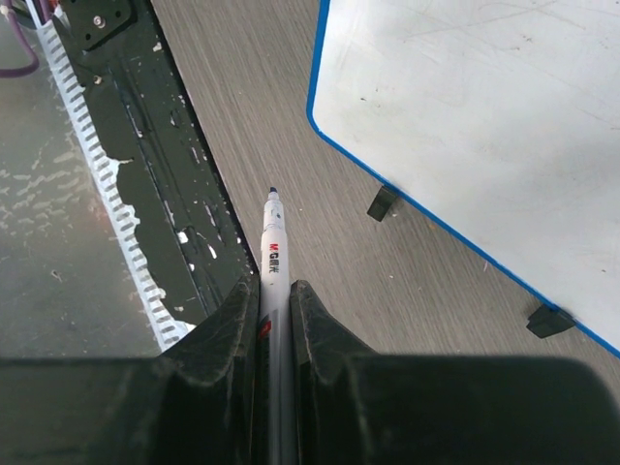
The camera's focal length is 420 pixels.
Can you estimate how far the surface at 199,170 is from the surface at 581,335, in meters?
0.333 meters.
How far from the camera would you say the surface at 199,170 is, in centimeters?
38.3 centimeters.
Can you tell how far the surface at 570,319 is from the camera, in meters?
0.281 meters.
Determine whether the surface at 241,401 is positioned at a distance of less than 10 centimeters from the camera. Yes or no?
Yes.
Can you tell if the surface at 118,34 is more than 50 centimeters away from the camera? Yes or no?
No.
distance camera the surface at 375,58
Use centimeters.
23.8 centimeters.
